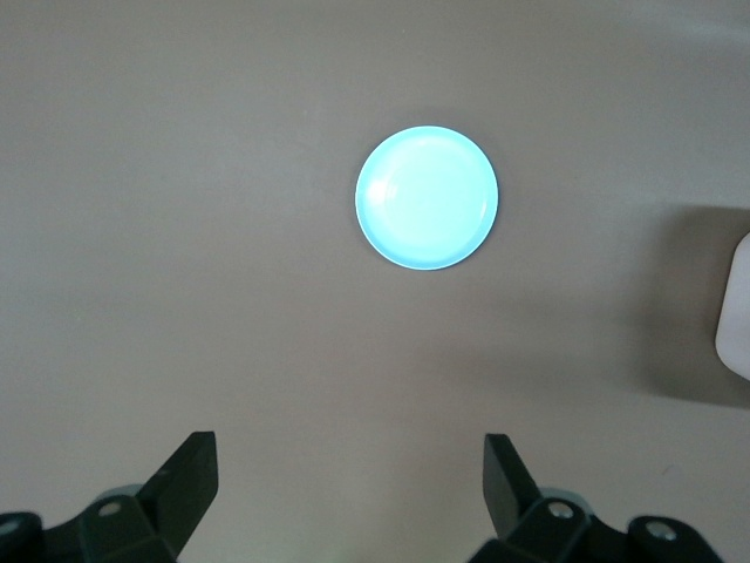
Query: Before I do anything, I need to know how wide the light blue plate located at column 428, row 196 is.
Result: approx. 0.188 metres
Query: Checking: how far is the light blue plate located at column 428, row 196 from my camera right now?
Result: approx. 0.606 metres
